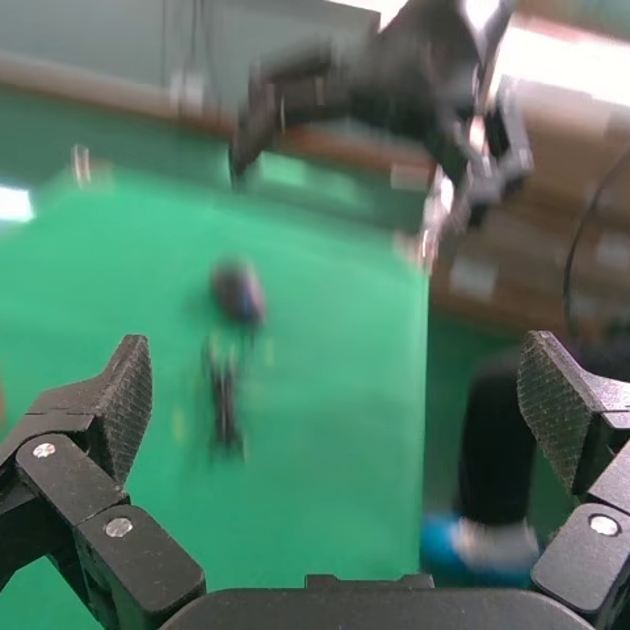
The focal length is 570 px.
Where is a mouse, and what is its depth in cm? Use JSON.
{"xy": [235, 285], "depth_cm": 52.9}
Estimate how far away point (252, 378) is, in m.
0.48
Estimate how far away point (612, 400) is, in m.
0.12
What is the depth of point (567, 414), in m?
0.13
